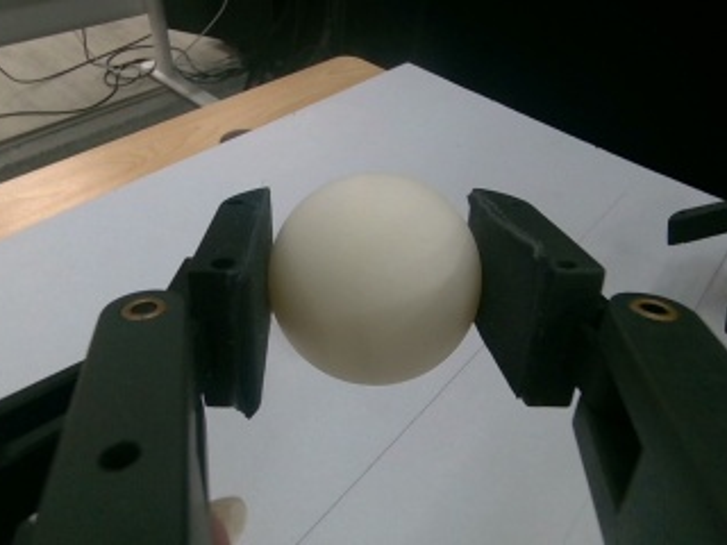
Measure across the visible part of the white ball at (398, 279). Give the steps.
Physical size ≈ 4.3 cm
Endpoints: (271, 279), (480, 279)
Size in the image = 480 - 271 = 209 px
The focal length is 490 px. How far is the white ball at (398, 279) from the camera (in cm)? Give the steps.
Depth = focal length * physical size / size in the image = 490 * 4.3 / 209 = 10.1 cm
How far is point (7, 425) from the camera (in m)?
0.068
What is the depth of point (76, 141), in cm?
167.5
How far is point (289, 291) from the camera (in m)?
0.099
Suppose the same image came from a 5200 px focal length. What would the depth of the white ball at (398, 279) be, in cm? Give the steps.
Depth = focal length * physical size / size in the image = 5200 * 4.3 / 209 = 107.0 cm
